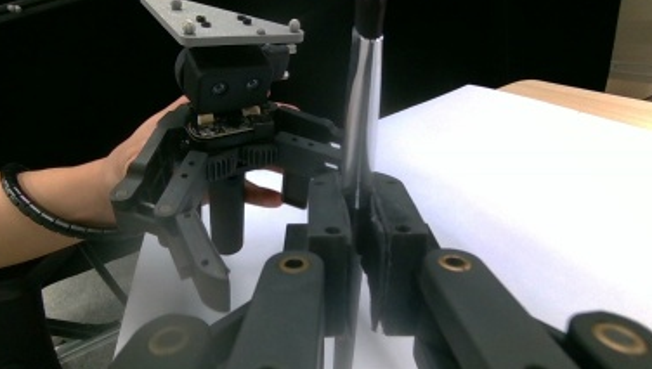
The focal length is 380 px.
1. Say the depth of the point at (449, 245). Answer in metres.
0.29
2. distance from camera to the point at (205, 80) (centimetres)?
20
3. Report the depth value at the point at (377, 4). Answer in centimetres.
7
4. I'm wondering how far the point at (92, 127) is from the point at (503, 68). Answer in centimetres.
145
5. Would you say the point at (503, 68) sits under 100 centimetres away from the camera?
nope
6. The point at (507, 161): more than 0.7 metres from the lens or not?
nope
